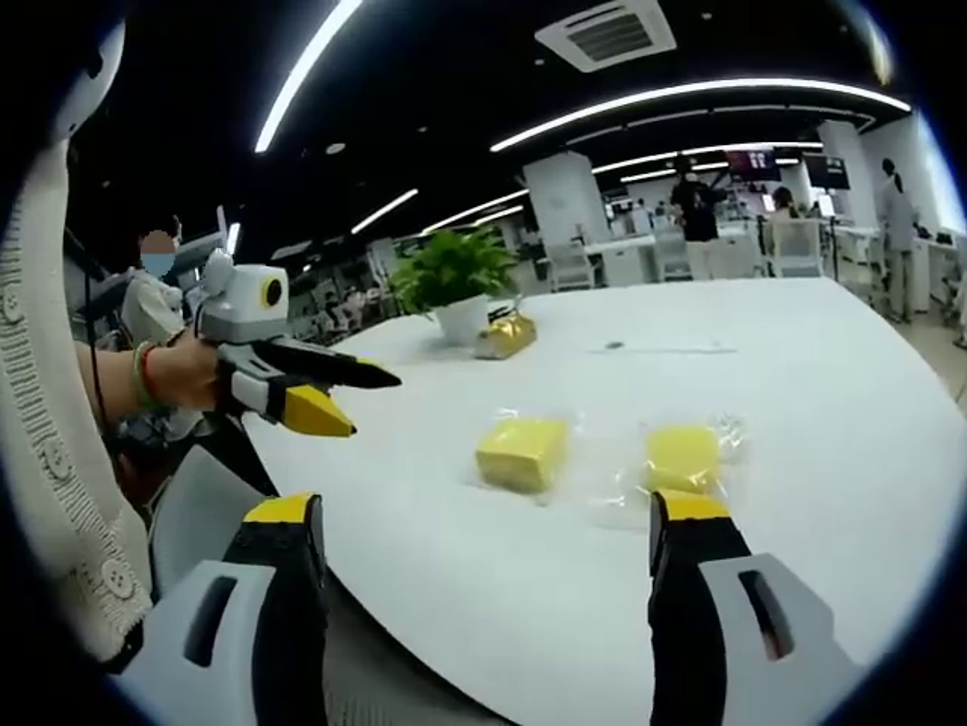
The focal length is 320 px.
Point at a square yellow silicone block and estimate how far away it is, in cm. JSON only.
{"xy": [522, 454], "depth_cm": 31.5}
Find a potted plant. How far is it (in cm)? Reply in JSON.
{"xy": [461, 268], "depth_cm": 83.6}
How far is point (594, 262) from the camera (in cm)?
322.7
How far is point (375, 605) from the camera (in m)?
0.208
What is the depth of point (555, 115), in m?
3.092
